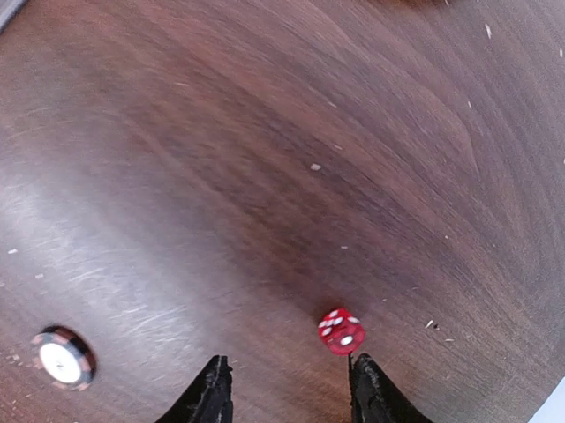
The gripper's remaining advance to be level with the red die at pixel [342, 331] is 1.1 in.
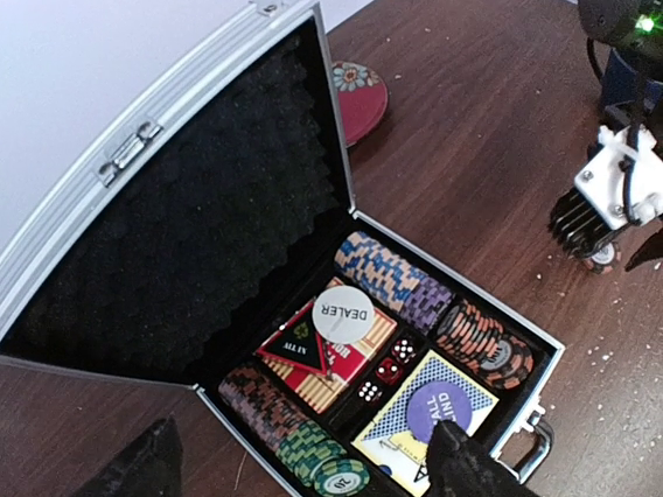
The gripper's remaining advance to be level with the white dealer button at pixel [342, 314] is 7.2 in.
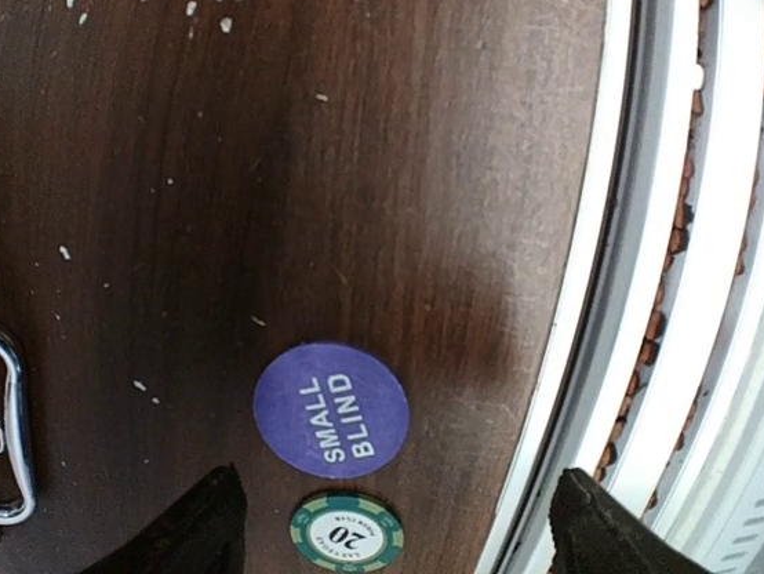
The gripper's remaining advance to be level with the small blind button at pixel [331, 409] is 1.4 in.
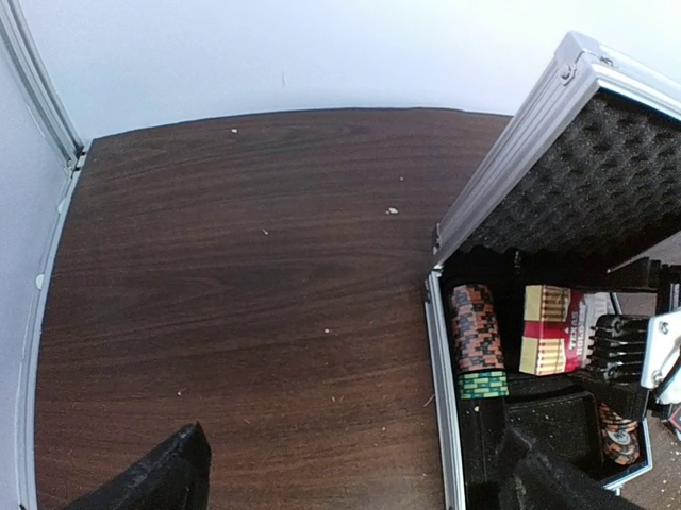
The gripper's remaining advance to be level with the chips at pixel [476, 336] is 5.8 in.
